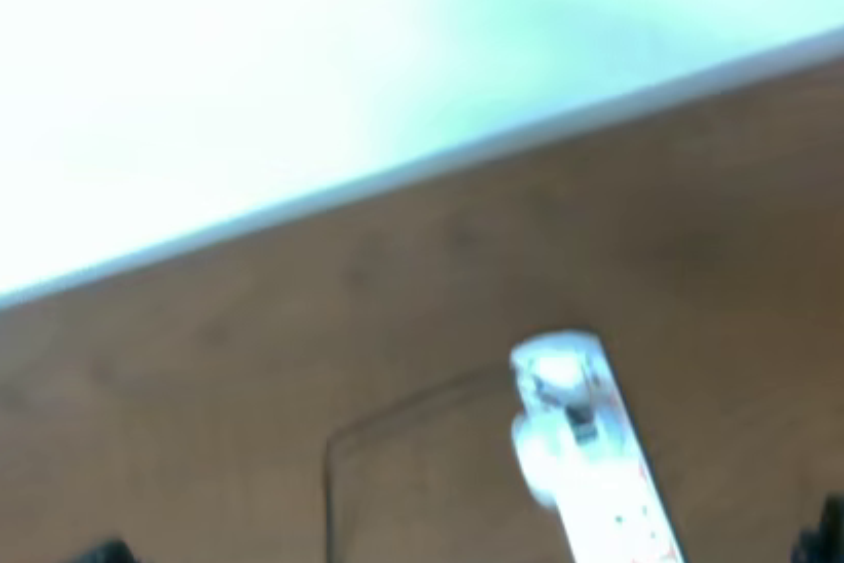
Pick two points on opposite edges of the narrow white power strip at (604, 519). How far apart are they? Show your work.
True span ≈ 6.4 cm
Edges: (567, 534), (657, 499)
Span in pixels = √((657 - 567)² + (534 - 499)²) = 97 px
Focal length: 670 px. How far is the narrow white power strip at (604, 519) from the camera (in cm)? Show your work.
Depth = focal length × true span / span in pixels = 670 × 6.4 / 97 = 44.2 cm
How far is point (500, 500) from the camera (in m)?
0.481
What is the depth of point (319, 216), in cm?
61.2
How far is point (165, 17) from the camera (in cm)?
42.8
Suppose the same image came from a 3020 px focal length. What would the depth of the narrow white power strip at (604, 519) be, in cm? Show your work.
Depth = focal length × true span / span in pixels = 3020 × 6.4 / 97 = 199.3 cm
